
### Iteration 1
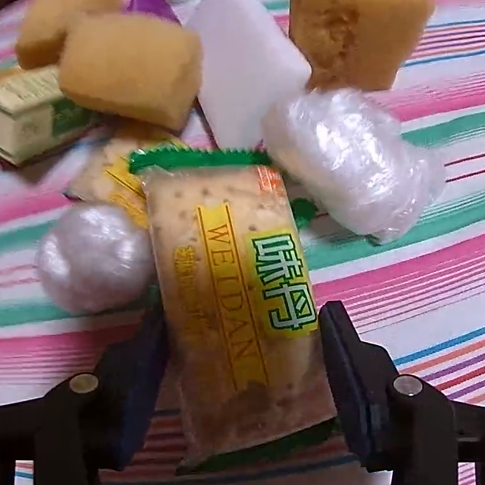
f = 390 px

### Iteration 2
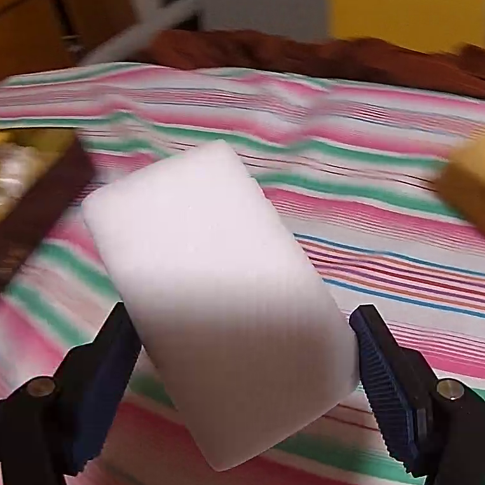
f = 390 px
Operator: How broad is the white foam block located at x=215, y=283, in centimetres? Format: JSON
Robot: {"result_cm": 5.3}
